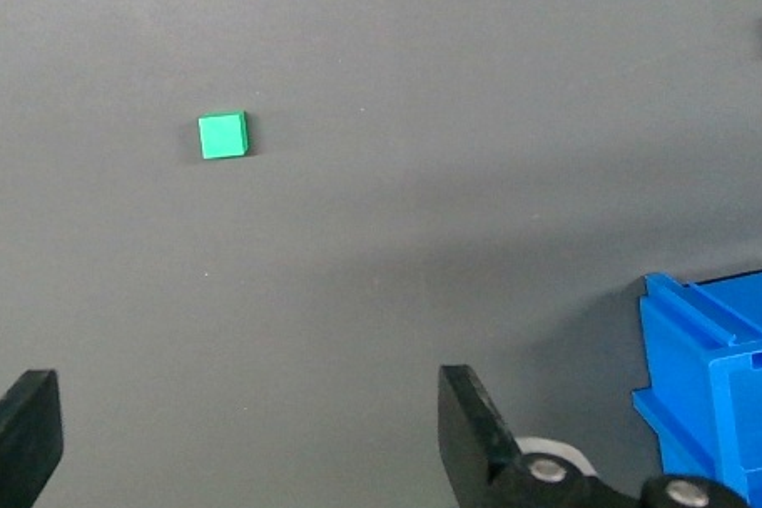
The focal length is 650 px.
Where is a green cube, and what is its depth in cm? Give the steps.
Pixel: (223, 132)
Edges: (221, 112), (225, 157)
Size in pixels = sqrt((225 - 221)^2 + (157 - 112)^2) = 45 px
Actual size ≈ 4.0 cm
Distance from the camera = focal length * actual size / size in pixels = 650 * 4.0 / 45 = 57.8 cm
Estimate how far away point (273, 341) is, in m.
0.619
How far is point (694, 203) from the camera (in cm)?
58.0
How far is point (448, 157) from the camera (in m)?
0.581
